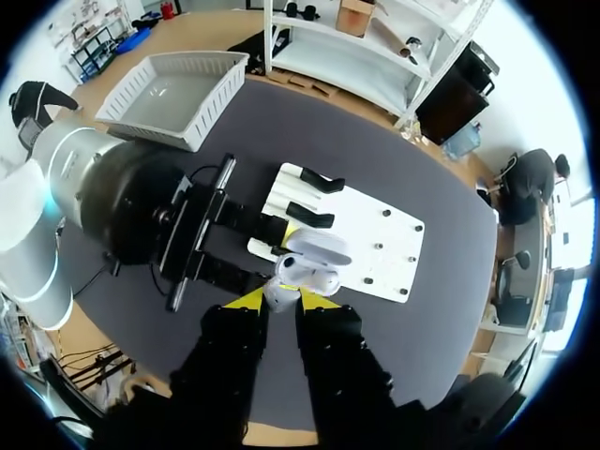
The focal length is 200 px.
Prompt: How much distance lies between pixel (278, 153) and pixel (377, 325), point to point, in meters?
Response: Approximately 0.351 m.

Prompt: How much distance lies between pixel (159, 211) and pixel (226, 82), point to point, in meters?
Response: Approximately 0.317 m.

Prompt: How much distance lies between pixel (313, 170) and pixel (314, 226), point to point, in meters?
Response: Approximately 0.103 m.

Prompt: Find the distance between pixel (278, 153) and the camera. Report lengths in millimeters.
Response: Approximately 335 mm.

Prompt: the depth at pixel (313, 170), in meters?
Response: Approximately 0.333 m.

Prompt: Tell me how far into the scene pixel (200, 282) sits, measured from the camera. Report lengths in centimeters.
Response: Approximately 27.9 cm.

